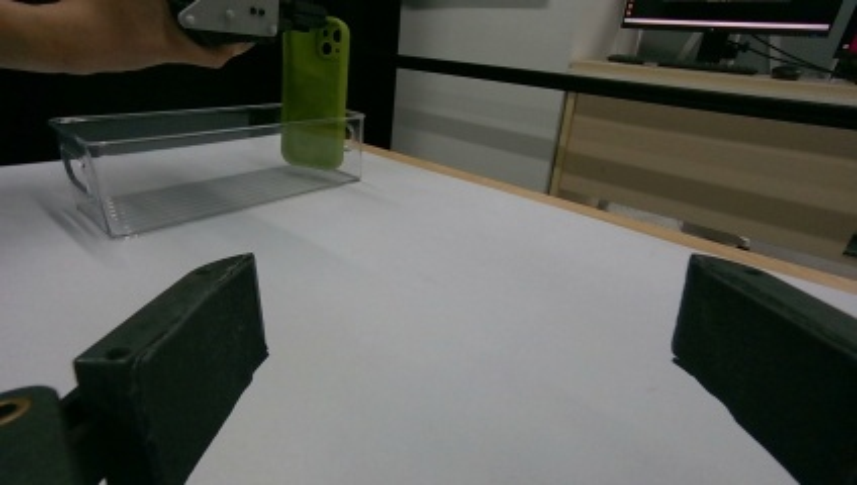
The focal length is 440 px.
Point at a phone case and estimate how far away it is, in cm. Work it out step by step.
Pixel: (316, 53)
Edges: (313, 166), (316, 28)
Size in pixels = √((316 - 313)² + (166 - 28)²) = 138 px
True size ≈ 14.0 cm
Depth = focal length · true size / size in pixels = 440 · 14.0 / 138 = 44.6 cm
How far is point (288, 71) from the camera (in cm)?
46.1
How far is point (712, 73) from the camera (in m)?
1.29
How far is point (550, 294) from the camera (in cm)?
30.5
